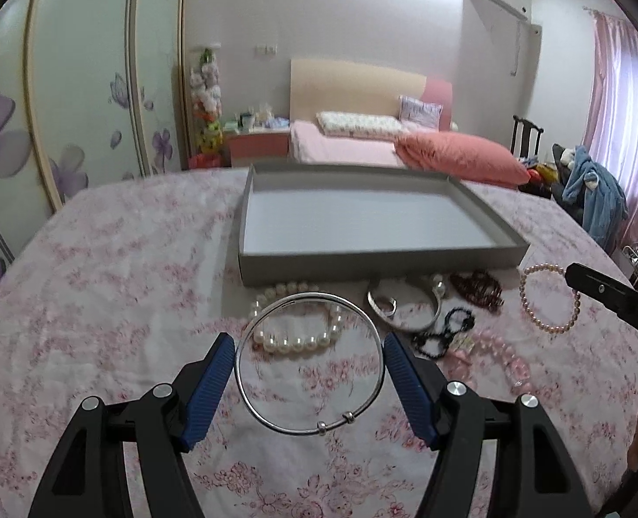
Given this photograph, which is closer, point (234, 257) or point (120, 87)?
point (234, 257)

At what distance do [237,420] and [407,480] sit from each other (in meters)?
0.107

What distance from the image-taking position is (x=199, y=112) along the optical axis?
171.4 cm

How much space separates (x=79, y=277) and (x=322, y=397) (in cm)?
27.5

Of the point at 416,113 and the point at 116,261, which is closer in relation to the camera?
the point at 116,261

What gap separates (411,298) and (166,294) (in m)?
0.213

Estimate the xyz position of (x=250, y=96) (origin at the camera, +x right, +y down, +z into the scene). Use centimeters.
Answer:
(-54.4, -133.0, 186.4)

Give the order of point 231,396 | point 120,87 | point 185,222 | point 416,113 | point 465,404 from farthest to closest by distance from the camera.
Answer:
point 416,113 → point 120,87 → point 185,222 → point 231,396 → point 465,404

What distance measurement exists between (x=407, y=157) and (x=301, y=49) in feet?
4.207

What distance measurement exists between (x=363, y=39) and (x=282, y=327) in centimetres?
241.6

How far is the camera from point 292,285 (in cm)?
22.0

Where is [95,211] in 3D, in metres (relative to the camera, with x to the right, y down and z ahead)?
(-0.356, -0.080, 0.316)

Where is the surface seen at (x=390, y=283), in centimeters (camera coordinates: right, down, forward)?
(6.5, 2.2, 23.9)

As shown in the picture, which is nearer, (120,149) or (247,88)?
(120,149)

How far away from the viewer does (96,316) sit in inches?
6.85

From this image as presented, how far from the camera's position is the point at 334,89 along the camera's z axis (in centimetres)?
187.7

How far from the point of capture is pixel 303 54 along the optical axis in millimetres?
1710

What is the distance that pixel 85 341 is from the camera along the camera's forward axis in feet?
0.502

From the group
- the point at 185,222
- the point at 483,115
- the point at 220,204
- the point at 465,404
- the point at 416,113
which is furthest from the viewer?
the point at 483,115

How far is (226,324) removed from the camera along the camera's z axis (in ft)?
0.620

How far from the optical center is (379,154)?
4.979 ft

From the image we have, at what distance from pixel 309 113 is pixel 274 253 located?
2128mm

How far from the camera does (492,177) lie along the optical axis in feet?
3.847
